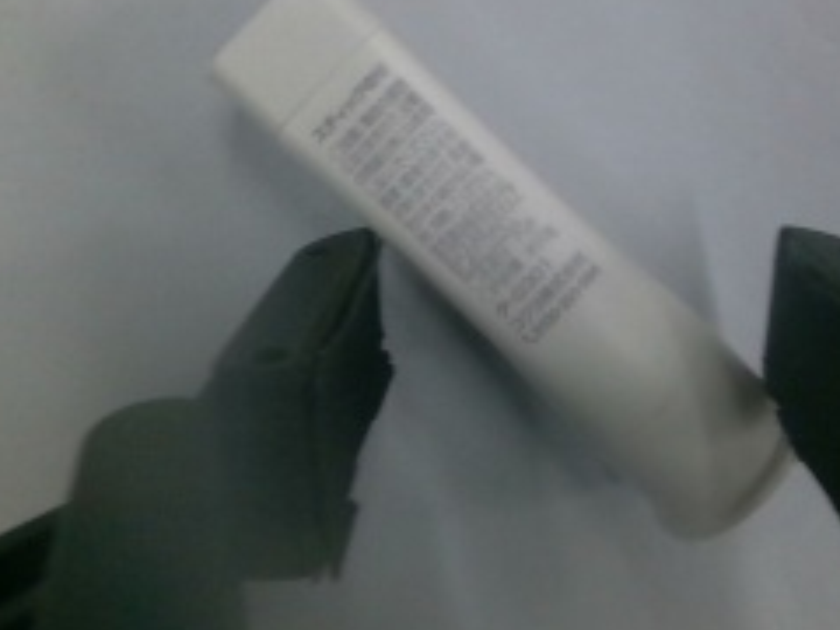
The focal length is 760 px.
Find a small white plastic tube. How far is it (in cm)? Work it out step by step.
Pixel: (628, 365)
Edges: (266, 6), (759, 498)
Span in pixels = √((759 - 266)² + (498 - 6)²) = 697 px
Actual span ≈ 8.9 cm
Depth = focal length × actual span / span in pixels = 760 × 8.9 / 697 = 9.7 cm
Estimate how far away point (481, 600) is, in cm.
12.1
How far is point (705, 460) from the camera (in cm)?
10.1
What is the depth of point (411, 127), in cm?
9.4
